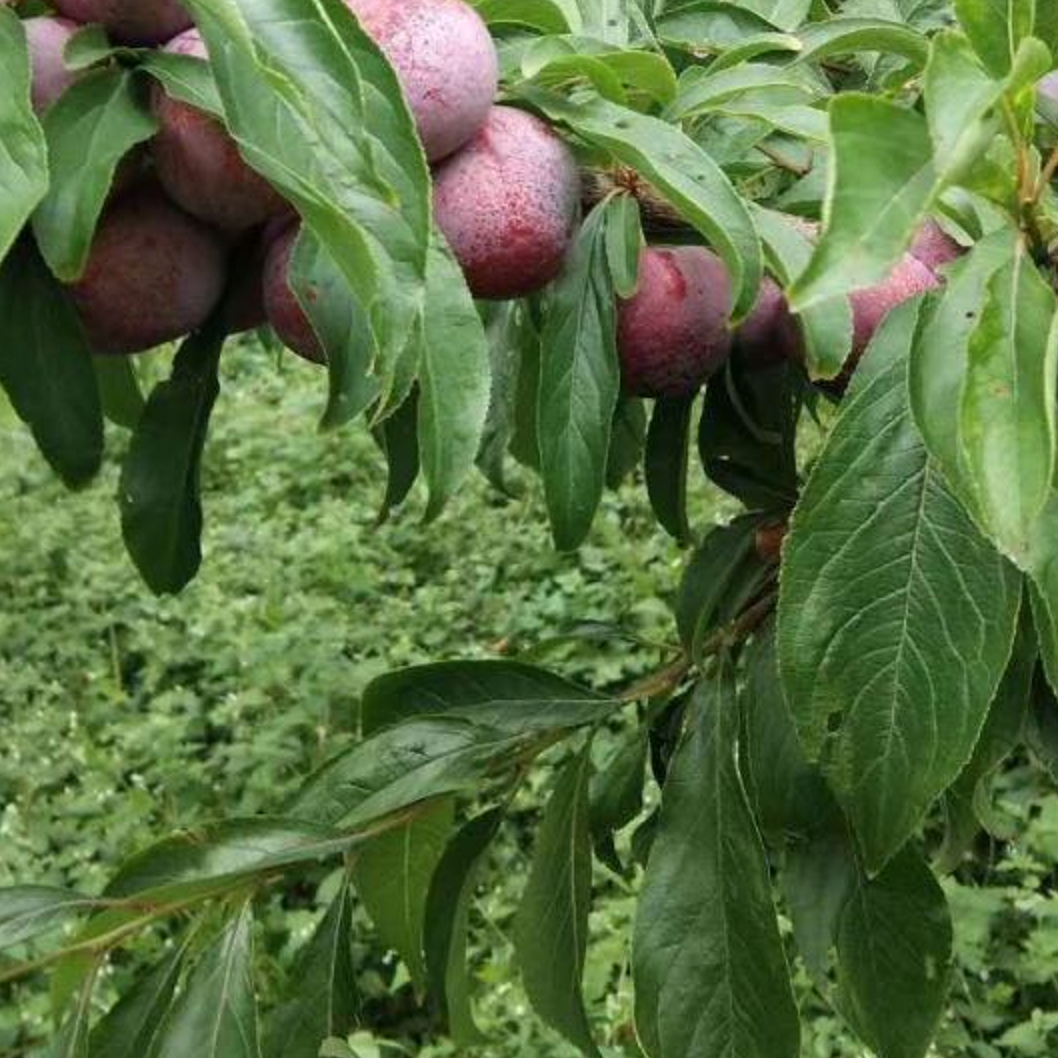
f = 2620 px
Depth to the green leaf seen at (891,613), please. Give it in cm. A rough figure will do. Roughly 57 cm
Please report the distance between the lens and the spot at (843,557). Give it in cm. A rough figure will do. Roughly 57 cm
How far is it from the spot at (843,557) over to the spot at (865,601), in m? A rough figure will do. Roughly 0.01 m
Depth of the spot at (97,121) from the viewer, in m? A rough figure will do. Roughly 0.55 m
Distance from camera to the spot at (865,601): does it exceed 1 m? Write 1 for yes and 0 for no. 0
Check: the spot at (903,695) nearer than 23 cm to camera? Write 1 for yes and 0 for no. 0
